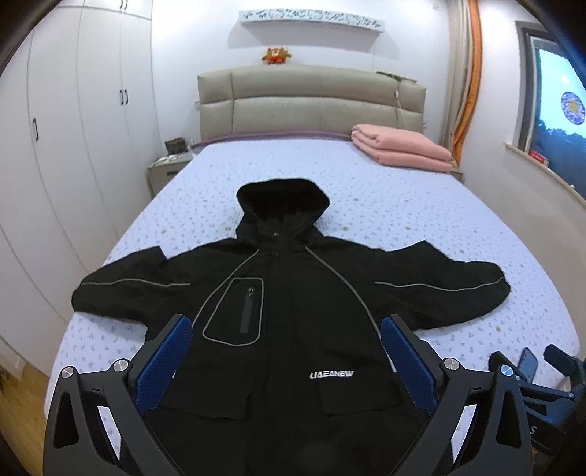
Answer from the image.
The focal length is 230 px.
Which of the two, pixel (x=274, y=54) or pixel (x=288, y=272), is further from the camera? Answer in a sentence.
Between pixel (x=274, y=54) and pixel (x=288, y=272), the object deeper in the scene is pixel (x=274, y=54).
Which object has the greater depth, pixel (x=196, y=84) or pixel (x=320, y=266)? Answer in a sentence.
Comparing pixel (x=320, y=266) and pixel (x=196, y=84), the more distant object is pixel (x=196, y=84).
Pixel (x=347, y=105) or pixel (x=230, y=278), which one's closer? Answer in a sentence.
Looking at pixel (x=230, y=278) and pixel (x=347, y=105), what sits nearer the lens is pixel (x=230, y=278).
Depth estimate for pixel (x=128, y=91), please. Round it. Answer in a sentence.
Pixel (x=128, y=91) lies at roughly 43 in from the camera.
